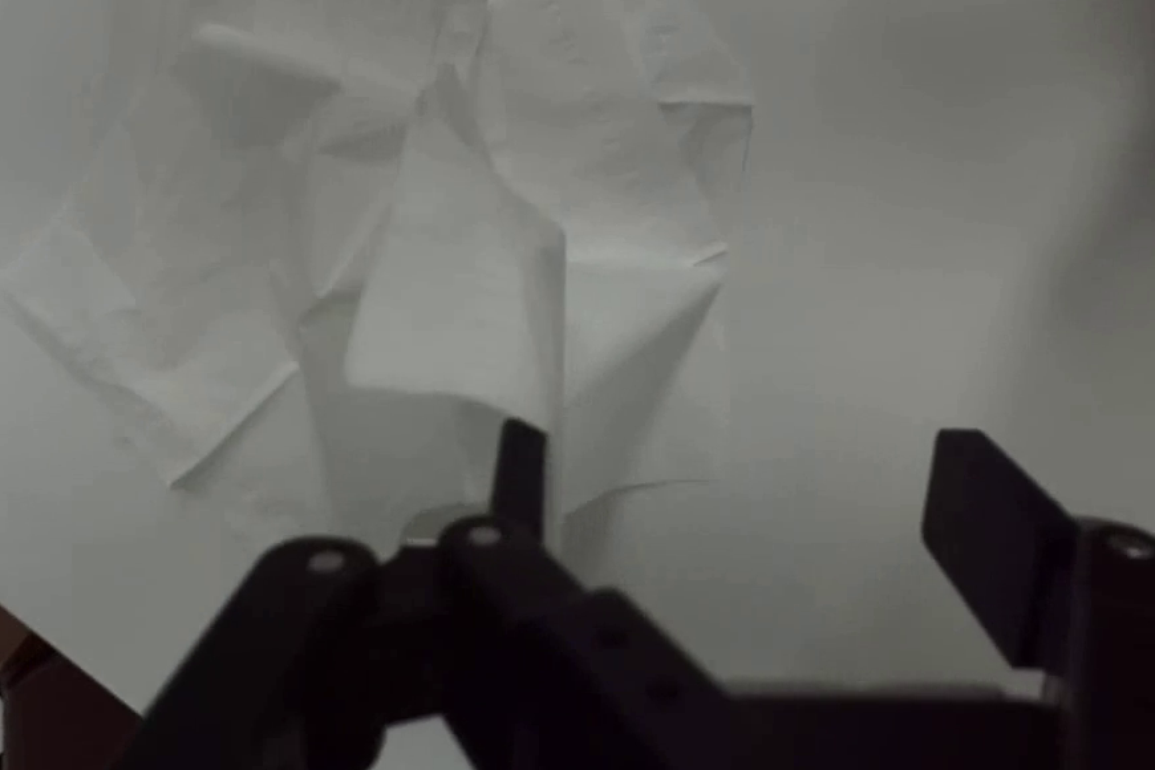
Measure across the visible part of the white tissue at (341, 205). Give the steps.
True span ≈ 22.7 cm
Endpoints: (77, 185), (720, 235)
Span in the image = √((720 - 77)² + (235 - 185)²) = 645 px
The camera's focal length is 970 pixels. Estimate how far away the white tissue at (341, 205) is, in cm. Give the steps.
Depth = focal length × true span / span in the image = 970 × 22.7 / 645 = 34.1 cm
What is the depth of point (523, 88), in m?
0.315
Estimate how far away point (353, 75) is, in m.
0.315
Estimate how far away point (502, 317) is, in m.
0.311
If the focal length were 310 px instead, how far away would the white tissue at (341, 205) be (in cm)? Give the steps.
Depth = focal length × true span / span in the image = 310 × 22.7 / 645 = 10.9 cm
